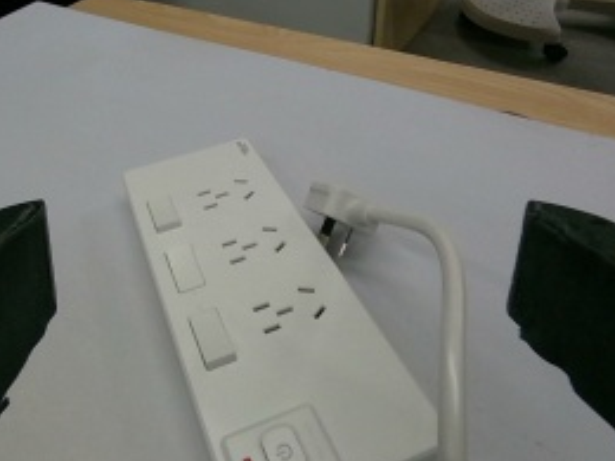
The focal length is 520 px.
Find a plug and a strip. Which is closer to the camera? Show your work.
Plug: at (325, 223), depth ≈ 27.8 cm
Strip: at (254, 294), depth ≈ 24.3 cm
Comparison: 24.3 < 27.8
Closer to the camera: strip
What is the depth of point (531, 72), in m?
1.52
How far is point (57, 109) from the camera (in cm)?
43.8
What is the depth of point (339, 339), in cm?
22.2
